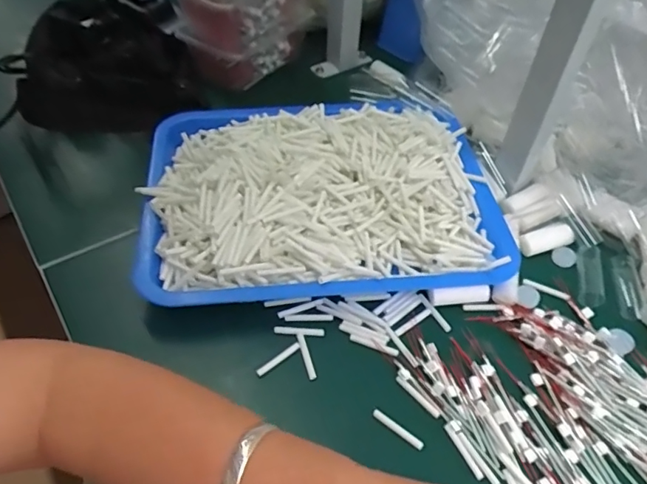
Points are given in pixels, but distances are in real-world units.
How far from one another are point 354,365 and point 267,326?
0.254 ft

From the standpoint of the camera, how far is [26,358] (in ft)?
1.00

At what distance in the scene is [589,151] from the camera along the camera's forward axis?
0.56 m

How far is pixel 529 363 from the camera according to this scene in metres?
0.41

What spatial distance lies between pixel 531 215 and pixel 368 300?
0.19 metres

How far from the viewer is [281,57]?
0.64m

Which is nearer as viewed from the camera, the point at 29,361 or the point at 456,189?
the point at 29,361

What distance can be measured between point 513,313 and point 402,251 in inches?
4.27

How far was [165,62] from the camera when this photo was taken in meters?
0.56

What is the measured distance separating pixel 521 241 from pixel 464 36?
21.9cm

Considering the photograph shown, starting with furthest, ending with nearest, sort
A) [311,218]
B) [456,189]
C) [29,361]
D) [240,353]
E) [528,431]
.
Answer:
[456,189]
[311,218]
[240,353]
[528,431]
[29,361]

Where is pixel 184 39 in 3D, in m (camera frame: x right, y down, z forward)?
(-0.161, -0.235, 0.592)

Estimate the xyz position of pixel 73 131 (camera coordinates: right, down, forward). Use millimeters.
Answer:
(-264, -116, 539)

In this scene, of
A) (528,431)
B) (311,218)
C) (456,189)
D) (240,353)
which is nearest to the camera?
(528,431)

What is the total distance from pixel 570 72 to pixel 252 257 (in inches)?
12.27

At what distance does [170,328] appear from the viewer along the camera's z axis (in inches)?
16.60

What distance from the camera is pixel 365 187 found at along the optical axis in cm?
48.7

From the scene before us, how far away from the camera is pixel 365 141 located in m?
0.51

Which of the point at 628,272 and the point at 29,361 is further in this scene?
the point at 628,272

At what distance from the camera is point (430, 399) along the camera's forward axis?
15.11 inches

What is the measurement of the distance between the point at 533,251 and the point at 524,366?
0.392ft

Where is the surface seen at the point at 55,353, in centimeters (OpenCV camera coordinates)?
(-16.5, 6.8, 31.4)

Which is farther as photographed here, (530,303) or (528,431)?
(530,303)
